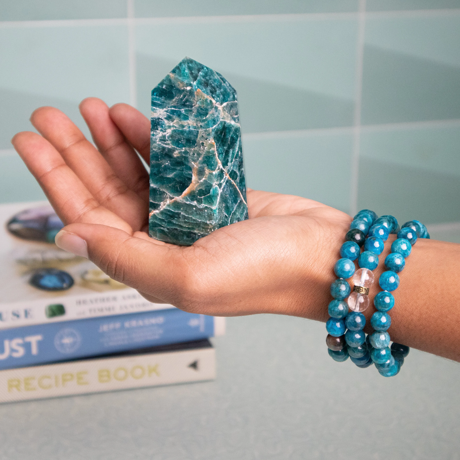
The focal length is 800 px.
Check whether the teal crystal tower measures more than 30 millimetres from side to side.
yes

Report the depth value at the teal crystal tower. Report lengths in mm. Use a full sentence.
The camera depth at the teal crystal tower is 412 millimetres.

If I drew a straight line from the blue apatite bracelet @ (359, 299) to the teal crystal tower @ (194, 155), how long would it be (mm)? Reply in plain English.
Straight-line distance, the blue apatite bracelet @ (359, 299) to the teal crystal tower @ (194, 155): 111 millimetres.

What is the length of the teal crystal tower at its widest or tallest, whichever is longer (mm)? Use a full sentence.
The actual length of the teal crystal tower is close to 94 millimetres.

